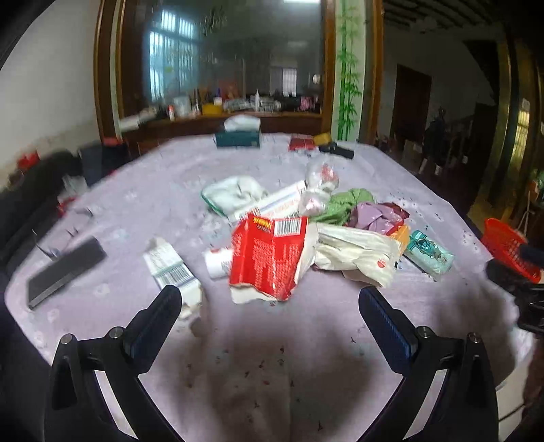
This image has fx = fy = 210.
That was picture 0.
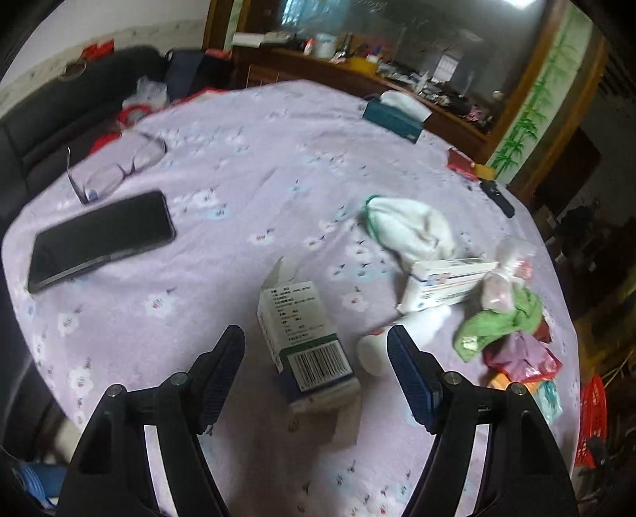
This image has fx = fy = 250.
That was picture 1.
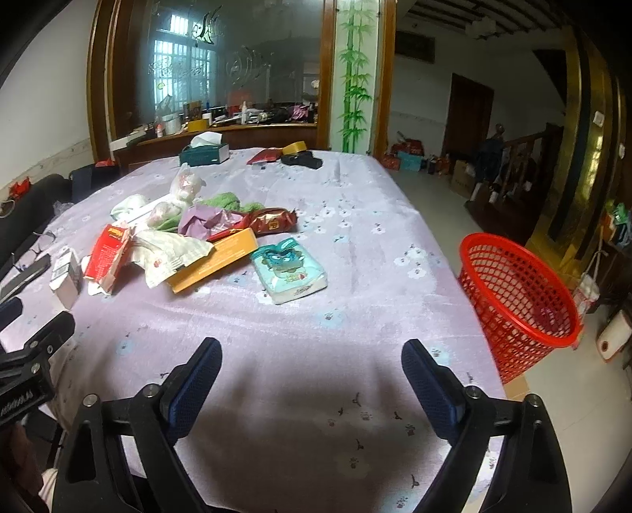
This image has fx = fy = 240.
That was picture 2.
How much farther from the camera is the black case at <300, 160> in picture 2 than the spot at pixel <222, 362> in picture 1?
518 millimetres
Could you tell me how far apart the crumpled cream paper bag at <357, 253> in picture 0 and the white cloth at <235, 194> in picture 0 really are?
176 millimetres
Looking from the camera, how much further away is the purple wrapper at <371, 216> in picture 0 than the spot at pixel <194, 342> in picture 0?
66 millimetres
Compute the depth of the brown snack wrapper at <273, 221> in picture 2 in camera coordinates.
298 millimetres
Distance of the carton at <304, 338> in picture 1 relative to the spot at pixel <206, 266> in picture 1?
101 millimetres
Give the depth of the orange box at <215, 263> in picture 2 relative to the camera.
224 millimetres
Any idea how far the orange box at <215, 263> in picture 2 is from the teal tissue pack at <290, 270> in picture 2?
75 millimetres
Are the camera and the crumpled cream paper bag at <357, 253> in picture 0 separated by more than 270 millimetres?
No
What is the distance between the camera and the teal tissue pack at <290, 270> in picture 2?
223 millimetres
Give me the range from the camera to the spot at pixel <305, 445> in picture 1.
121 millimetres
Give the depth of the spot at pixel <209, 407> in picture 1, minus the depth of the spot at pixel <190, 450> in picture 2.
-38 millimetres
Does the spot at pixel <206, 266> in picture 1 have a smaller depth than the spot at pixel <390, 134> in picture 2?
Yes
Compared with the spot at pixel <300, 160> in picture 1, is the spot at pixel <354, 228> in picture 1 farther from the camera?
No
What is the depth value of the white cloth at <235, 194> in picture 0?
281 millimetres
